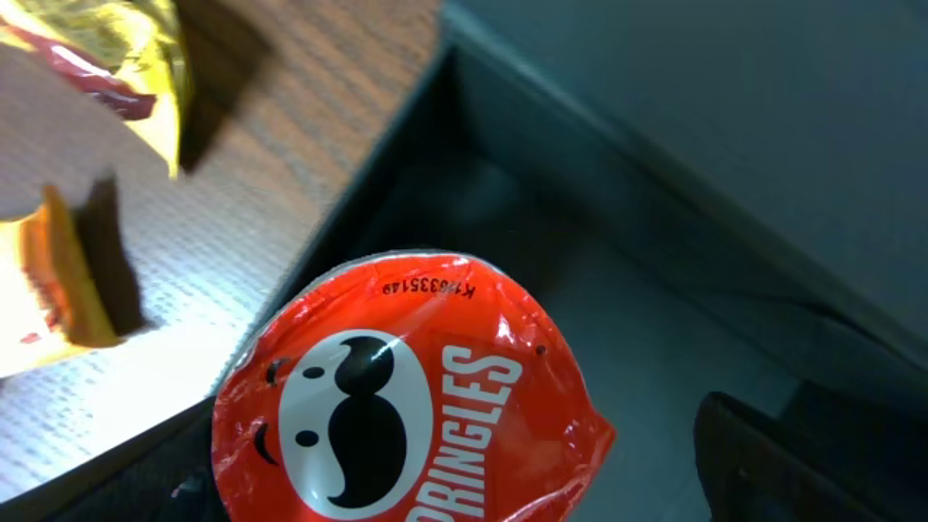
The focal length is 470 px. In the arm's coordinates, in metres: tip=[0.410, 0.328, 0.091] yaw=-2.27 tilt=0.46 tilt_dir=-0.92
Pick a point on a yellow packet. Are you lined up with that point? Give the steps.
Yellow packet: at (108, 42)
Where the gripper would land: (458, 431)
Offset right in the image ≈ -0.104 m
Offset up in the image ≈ 0.102 m
Image right, in the arm's axes = (cos(yaw), sin(yaw)) = (cos(-2.27), sin(-2.27)) = (-0.644, -0.765)
Image up, in the arm's axes = (-sin(yaw), cos(yaw)) = (0.765, -0.644)
Move = offset right * image right + offset up * image up = -0.104 * (-0.644, -0.765) + 0.102 * (0.765, -0.644) = (0.145, 0.014) m
New position = tip + move = (0.410, 0.328) + (0.145, 0.014) = (0.555, 0.342) m
Distance to move = sqrt(0.145^2 + 0.014^2) = 0.146 m
Lined up (within 0.02 m)? 0.146 >= 0.02, so no
